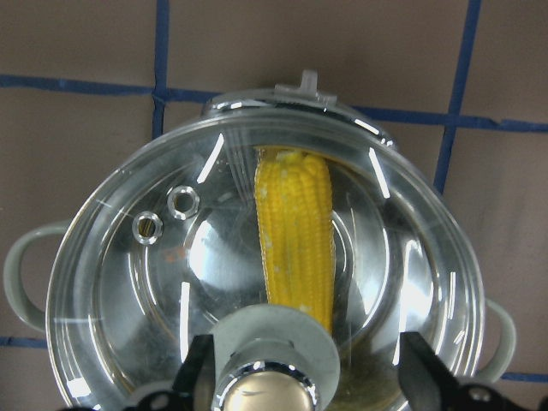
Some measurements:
The camera sees the knob at (x=270, y=382) at a depth of 6.5 in.
From the viewpoint of this photo, the spot at (x=509, y=77) is 12.7 in away.
In this photo, of the spot at (x=223, y=322) and the spot at (x=445, y=153), the one closer to the camera is the spot at (x=223, y=322).
Along the camera's viewing axis, the spot at (x=499, y=138) is 13.2 in out.
Looking through the camera, the spot at (x=425, y=392) is about 4.8 in away.
The spot at (x=223, y=322) lies at a distance from the knob at (x=270, y=382) of about 1.4 in.
The distance from the camera to the spot at (x=277, y=152) is 9.1 in.
